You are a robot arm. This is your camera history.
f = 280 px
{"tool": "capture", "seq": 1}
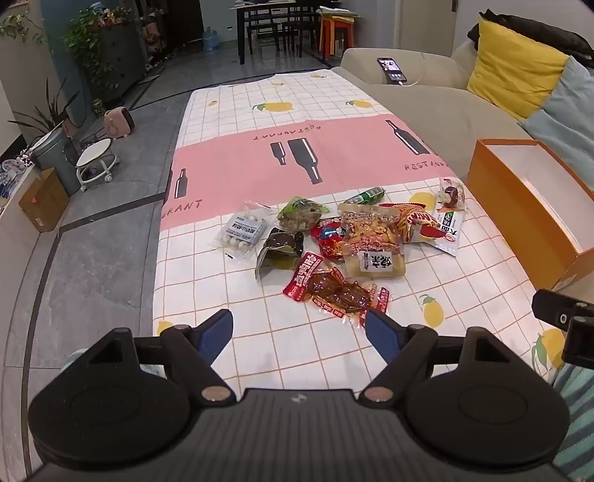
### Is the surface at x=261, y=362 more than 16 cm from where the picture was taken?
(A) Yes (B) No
(A)

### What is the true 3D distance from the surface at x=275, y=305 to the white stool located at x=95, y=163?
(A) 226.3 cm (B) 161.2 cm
(B)

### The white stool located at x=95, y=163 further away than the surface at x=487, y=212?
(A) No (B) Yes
(B)

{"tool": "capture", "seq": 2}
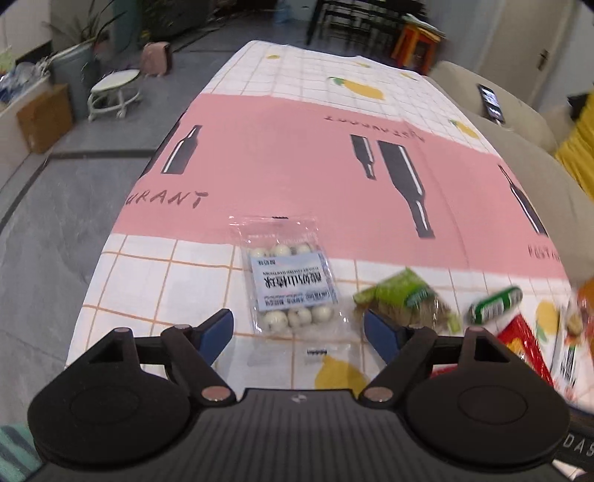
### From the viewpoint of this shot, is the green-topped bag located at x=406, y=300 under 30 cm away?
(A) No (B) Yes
(B)

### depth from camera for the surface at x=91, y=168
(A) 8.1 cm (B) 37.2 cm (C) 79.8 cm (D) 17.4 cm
(C)

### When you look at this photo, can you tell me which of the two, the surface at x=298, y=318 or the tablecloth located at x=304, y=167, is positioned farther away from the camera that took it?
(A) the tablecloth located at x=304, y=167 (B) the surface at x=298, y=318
(A)

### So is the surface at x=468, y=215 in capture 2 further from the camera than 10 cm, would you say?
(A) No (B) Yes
(B)

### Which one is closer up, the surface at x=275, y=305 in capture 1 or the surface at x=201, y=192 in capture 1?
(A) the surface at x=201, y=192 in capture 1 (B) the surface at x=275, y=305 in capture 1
(B)

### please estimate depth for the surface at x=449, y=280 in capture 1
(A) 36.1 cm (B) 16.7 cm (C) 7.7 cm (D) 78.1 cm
(A)

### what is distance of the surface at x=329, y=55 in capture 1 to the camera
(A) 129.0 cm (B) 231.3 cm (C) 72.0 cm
(B)

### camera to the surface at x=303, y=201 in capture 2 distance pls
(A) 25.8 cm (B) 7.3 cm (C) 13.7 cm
(A)

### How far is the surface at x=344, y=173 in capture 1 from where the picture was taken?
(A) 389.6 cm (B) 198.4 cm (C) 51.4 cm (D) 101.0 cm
(C)

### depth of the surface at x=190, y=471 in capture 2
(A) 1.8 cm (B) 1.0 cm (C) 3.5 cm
(C)

